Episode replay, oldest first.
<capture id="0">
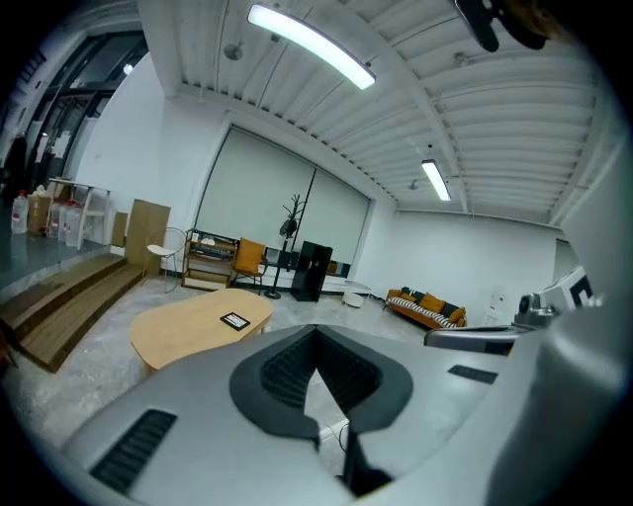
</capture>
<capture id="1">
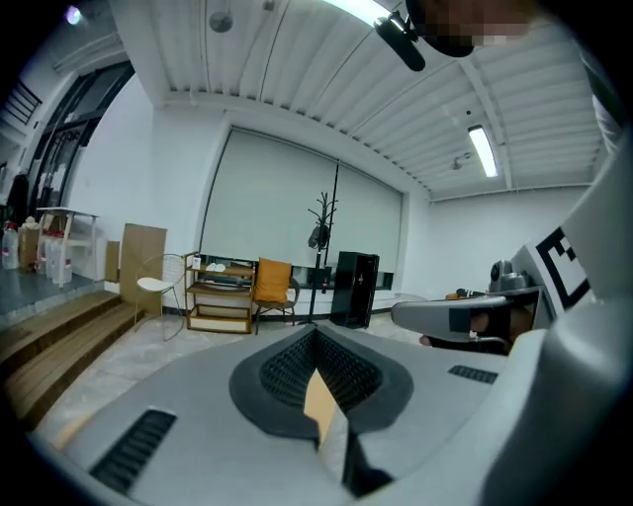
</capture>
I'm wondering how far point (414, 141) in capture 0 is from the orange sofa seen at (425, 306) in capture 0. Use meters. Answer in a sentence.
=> As the crow flies, the orange sofa seen at (425, 306) in capture 0 to point (414, 141) in capture 0 is 3.43 metres.
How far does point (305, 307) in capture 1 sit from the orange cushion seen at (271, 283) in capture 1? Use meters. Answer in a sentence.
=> From the orange cushion seen at (271, 283) in capture 1 to point (305, 307) in capture 1 it is 0.69 metres.
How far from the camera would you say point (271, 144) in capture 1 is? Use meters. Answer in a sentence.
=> Measured from the camera, point (271, 144) in capture 1 is 1.96 metres away.
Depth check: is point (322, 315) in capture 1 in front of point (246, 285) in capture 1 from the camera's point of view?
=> no
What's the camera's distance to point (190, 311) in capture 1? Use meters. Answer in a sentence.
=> Point (190, 311) in capture 1 lies at roughly 1.31 metres from the camera.
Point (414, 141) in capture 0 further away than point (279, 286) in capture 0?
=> no
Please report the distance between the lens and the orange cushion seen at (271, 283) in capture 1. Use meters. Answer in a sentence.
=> The z-distance from the camera to the orange cushion seen at (271, 283) in capture 1 is 1.66 metres.
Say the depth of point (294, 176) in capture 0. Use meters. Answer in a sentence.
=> In camera coordinates, point (294, 176) in capture 0 has a depth of 2.74 metres.
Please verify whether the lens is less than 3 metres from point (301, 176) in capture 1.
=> yes
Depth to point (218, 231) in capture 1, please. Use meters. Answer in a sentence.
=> The range from the camera to point (218, 231) in capture 1 is 1.72 metres.
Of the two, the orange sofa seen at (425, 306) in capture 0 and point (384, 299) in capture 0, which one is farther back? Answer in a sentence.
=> Of the orange sofa seen at (425, 306) in capture 0 and point (384, 299) in capture 0, the more remote from the camera is point (384, 299) in capture 0.
